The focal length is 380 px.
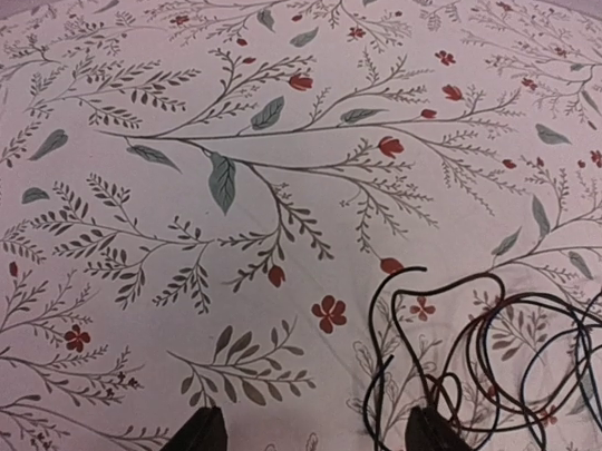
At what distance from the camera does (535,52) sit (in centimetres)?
27.4

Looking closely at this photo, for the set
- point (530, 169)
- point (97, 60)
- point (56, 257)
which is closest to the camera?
point (56, 257)

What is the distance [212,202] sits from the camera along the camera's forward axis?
19.8 cm

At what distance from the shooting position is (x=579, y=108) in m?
0.247

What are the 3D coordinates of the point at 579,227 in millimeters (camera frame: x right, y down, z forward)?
(177, 0, 198)

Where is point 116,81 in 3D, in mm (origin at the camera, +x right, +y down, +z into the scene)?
(-133, -103, 239)

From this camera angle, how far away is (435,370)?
6.40 inches

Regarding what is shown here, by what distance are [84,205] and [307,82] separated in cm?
15.8

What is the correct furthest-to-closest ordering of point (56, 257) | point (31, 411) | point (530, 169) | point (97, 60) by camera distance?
point (97, 60), point (530, 169), point (56, 257), point (31, 411)

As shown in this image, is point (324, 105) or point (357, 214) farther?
point (324, 105)

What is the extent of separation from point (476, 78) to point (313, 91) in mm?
126

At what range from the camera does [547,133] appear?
0.758 ft

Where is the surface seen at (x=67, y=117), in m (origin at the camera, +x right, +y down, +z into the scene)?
(-0.163, -0.076, 0.225)

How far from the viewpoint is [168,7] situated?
0.280 m

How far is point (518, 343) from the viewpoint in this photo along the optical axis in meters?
0.167

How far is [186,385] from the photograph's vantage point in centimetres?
15.7

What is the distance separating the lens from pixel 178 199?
0.650 feet

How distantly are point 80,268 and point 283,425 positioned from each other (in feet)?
0.428

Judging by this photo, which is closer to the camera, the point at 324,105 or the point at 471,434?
the point at 471,434

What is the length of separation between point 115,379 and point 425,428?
143 mm

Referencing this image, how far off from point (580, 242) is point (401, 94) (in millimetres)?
152

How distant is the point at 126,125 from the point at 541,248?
0.264 m
